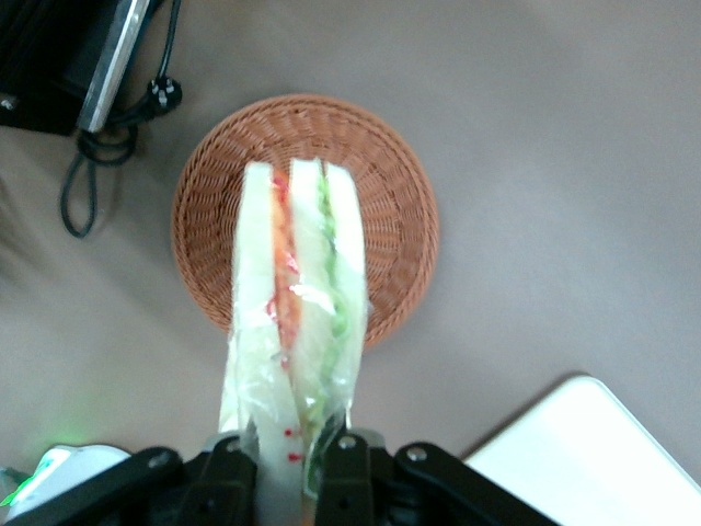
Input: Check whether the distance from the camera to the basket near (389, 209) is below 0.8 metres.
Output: Yes
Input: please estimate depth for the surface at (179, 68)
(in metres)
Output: 0.494
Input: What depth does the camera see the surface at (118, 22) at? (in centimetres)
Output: 38.4
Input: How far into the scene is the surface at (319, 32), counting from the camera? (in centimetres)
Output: 47.8
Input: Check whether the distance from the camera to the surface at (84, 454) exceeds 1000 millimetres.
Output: No
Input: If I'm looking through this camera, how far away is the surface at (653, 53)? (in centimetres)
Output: 46.3
